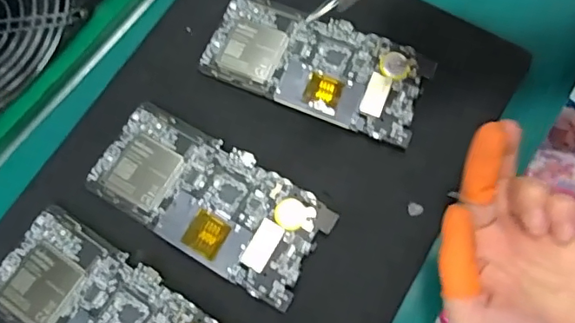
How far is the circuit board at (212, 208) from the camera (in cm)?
33.1
